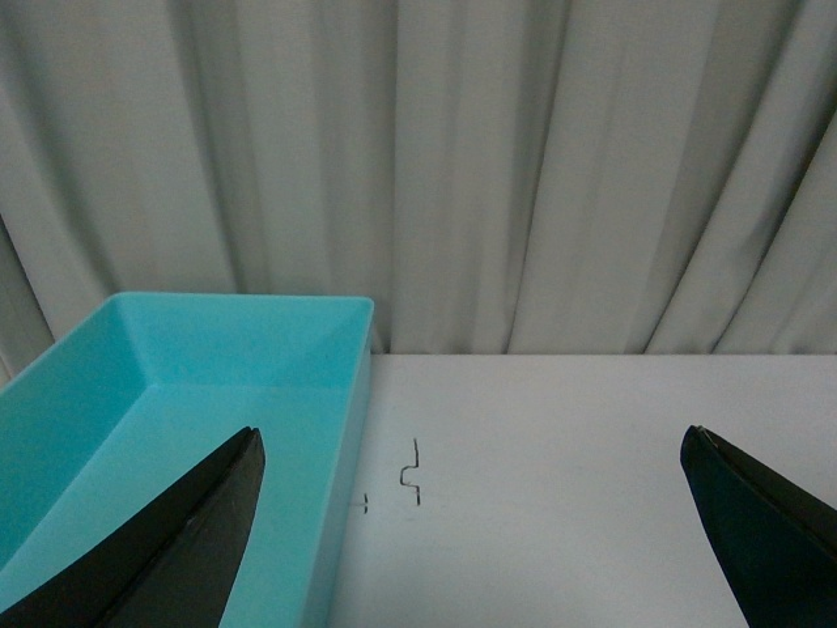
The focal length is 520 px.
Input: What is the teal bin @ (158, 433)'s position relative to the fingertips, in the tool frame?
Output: left by 23.9 cm; down by 24.8 cm; forward by 27.4 cm
